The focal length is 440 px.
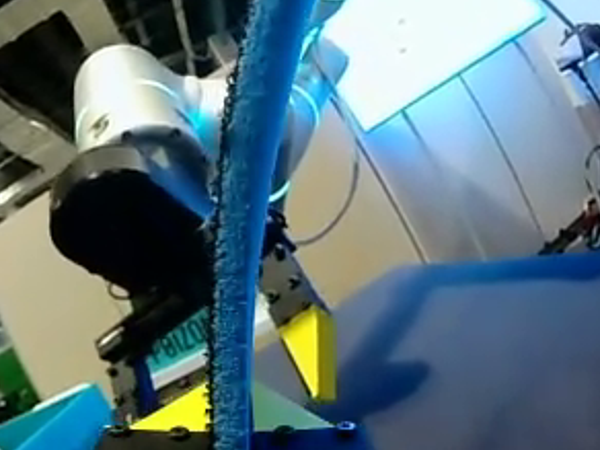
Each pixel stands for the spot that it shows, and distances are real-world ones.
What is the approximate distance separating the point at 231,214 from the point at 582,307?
1.374ft

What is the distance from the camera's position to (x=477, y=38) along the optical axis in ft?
5.607

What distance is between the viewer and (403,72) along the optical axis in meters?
1.857

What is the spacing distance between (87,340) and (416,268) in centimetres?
196.8

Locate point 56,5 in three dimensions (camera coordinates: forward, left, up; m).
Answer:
(4.292, 2.942, 2.780)

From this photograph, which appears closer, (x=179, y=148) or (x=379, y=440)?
(x=179, y=148)

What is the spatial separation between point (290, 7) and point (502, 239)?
2584mm

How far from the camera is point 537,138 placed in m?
2.399

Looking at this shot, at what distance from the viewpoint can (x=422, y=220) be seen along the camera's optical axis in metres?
2.238

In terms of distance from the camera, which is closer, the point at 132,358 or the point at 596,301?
the point at 132,358

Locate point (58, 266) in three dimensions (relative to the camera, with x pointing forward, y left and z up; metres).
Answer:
(2.200, 1.366, -0.243)

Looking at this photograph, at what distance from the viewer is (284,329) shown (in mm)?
185

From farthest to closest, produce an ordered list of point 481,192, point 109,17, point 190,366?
point 109,17 > point 481,192 > point 190,366

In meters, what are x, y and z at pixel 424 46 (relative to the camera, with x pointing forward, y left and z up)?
(1.797, -0.583, 0.794)

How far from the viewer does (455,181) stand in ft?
7.613

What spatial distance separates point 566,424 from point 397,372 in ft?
0.846

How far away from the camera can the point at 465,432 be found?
29.6 centimetres

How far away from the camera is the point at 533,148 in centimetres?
239.3

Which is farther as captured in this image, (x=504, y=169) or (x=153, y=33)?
(x=153, y=33)

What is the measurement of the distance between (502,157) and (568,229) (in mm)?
661

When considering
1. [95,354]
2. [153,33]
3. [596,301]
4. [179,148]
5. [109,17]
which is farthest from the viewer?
[153,33]

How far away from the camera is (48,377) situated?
2119 mm

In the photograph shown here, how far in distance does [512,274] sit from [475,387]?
0.250 m
